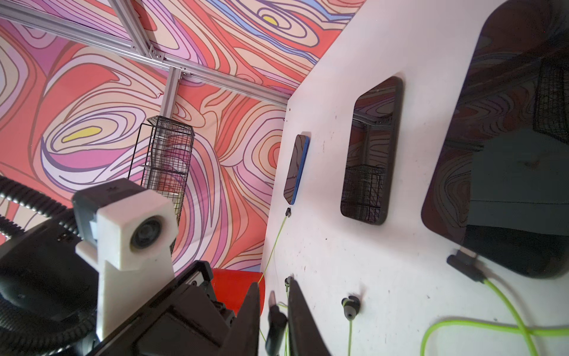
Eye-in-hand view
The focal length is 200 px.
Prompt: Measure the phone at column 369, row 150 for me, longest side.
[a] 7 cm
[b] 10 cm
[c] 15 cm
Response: c

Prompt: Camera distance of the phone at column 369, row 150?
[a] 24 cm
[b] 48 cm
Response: a

